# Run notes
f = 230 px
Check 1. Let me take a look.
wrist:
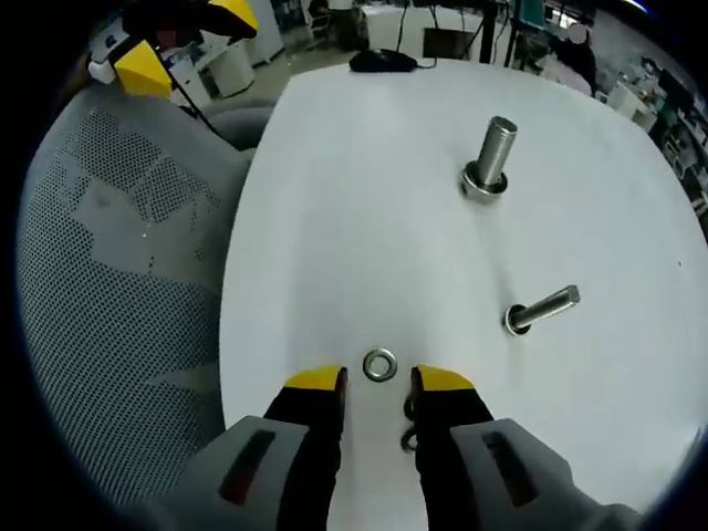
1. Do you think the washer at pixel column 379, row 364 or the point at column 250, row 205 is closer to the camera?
washer at pixel column 379, row 364
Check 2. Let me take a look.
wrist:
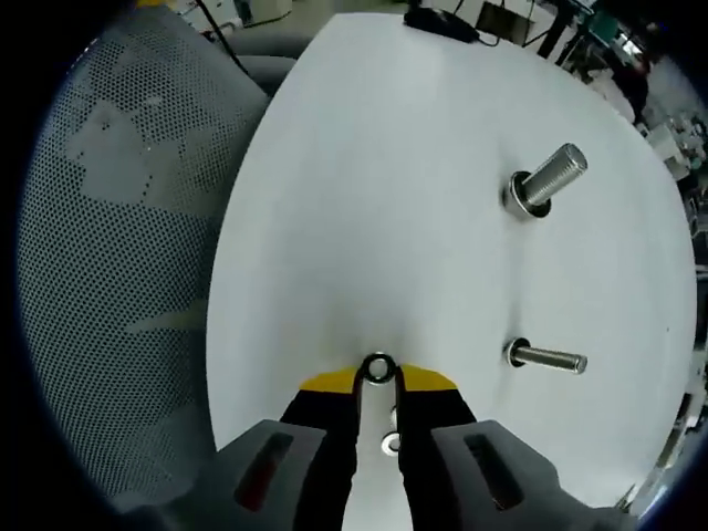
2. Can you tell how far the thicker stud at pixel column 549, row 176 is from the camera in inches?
3.9
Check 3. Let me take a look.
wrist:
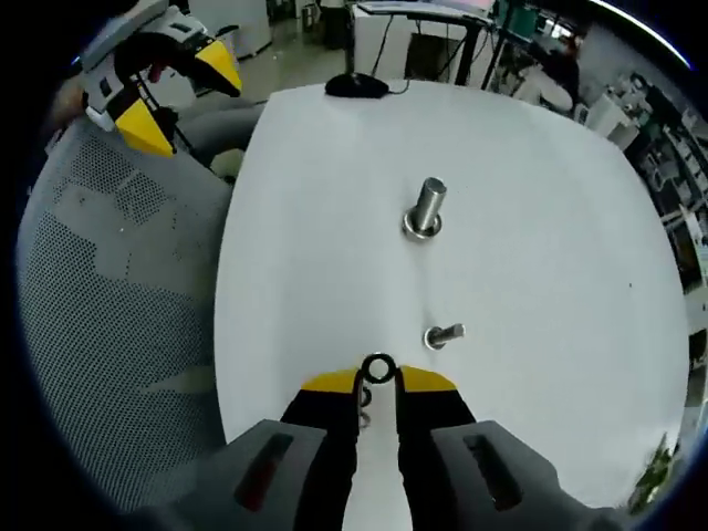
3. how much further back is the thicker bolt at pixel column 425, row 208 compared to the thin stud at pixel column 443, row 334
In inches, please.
1.1
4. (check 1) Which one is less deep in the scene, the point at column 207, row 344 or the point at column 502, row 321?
point at column 502, row 321
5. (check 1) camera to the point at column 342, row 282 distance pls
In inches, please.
5.8
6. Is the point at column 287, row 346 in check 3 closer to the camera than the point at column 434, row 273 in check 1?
No
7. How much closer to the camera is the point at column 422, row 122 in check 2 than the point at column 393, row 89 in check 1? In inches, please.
3.7
